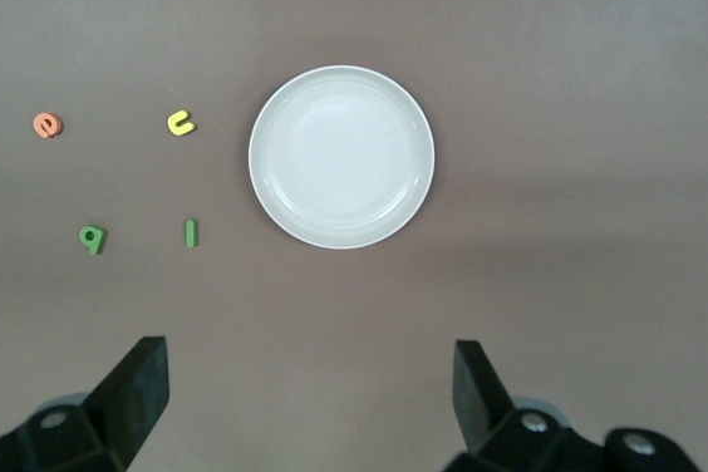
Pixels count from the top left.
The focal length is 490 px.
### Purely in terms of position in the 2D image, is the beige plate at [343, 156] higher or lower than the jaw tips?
higher

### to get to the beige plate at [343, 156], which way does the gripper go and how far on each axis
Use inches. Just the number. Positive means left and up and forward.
[-0.4, +1.4, +15.0]

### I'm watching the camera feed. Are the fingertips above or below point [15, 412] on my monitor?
above

